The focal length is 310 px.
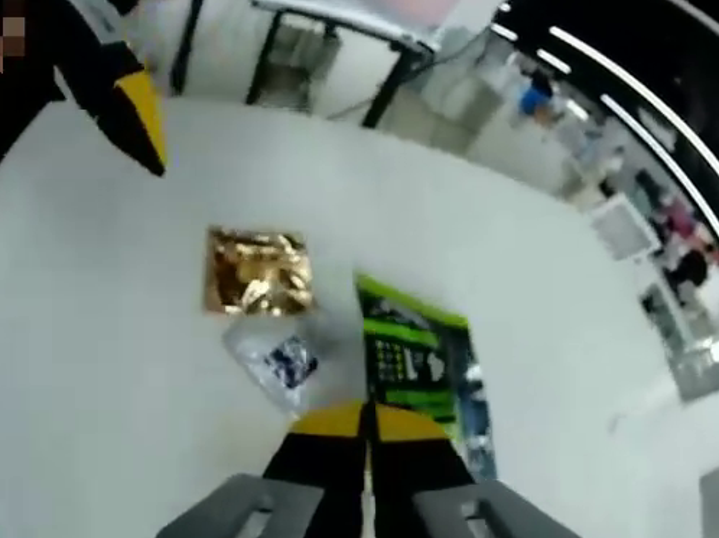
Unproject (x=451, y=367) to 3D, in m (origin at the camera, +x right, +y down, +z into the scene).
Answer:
(0.057, 0.062, 0.180)

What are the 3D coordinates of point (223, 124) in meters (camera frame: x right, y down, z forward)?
(-0.132, -0.137, 0.249)

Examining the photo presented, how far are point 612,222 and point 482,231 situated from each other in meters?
1.361

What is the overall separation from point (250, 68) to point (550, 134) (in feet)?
6.971

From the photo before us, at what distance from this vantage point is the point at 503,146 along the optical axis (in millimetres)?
2207

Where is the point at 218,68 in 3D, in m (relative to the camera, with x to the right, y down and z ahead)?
(-0.662, -0.919, 1.085)

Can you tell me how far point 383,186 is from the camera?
0.964ft

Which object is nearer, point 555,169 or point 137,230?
point 137,230

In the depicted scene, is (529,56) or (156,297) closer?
(156,297)

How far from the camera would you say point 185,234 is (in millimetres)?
167

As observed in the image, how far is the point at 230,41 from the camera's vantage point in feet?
3.208

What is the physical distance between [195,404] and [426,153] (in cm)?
40.1

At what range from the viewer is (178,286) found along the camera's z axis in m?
0.146

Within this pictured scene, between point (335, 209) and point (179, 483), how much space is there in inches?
8.39

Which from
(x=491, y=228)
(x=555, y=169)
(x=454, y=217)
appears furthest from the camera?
(x=555, y=169)

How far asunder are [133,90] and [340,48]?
5.246ft

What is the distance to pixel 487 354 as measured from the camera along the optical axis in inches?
8.49

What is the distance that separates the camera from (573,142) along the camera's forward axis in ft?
7.489

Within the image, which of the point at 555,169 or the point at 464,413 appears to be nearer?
the point at 464,413

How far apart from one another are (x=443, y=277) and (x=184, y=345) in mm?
198

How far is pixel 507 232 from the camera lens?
36.5cm

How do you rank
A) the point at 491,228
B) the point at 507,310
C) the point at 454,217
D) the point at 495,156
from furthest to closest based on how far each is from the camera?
the point at 495,156
the point at 491,228
the point at 454,217
the point at 507,310

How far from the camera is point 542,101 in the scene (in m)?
1.986
